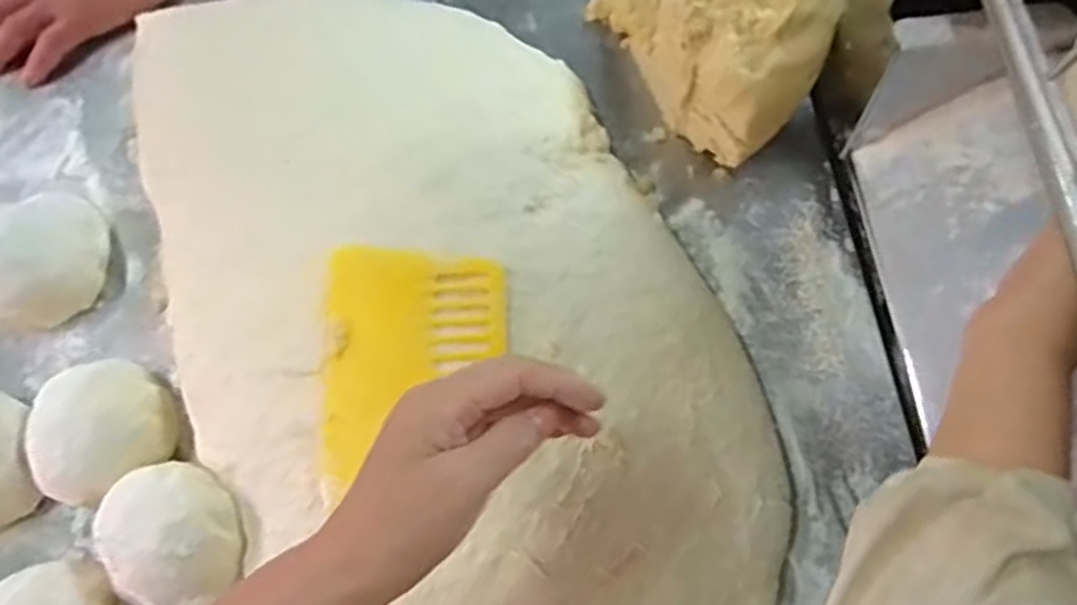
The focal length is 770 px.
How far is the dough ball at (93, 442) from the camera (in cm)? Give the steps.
Edge pixels: (24, 432), (181, 432)
True span ~ 10.8 cm
Span in the image = 181 - 24 = 157 px
Distance from the camera = focal length * true span / span in the image = 770 * 10.8 / 157 = 53.0 cm
